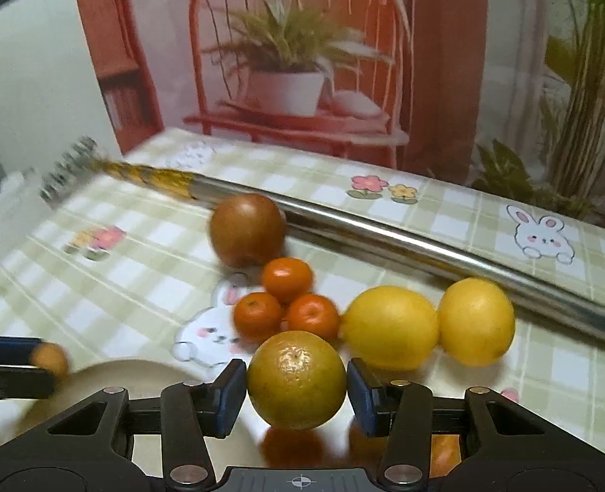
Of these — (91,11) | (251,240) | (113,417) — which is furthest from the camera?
(91,11)

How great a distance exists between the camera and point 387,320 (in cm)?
21.0

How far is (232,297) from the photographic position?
0.295 m

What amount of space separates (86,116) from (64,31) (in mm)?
345

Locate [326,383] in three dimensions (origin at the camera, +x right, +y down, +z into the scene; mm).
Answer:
(9, 50, 127)

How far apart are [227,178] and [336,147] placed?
277mm

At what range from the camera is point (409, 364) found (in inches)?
8.16

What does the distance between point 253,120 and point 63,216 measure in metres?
0.404

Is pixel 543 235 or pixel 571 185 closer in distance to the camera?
pixel 543 235

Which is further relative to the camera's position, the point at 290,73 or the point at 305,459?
the point at 290,73

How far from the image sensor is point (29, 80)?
3.159ft

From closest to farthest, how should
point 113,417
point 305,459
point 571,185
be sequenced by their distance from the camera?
point 113,417 → point 305,459 → point 571,185

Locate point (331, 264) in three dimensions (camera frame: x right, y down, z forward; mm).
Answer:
(25, 15, 314)

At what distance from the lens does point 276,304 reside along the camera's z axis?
25.3 cm

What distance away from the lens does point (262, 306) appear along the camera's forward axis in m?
0.248

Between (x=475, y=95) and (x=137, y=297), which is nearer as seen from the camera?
(x=137, y=297)

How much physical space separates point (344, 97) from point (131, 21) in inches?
19.06

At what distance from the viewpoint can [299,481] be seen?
0.053 m

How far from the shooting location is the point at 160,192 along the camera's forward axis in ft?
1.422

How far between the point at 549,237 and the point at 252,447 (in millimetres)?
345

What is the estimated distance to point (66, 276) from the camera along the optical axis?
1.096 feet

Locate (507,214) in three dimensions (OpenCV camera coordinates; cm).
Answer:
(22.4, -3.9, 35.5)

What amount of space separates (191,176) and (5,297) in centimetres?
26.8
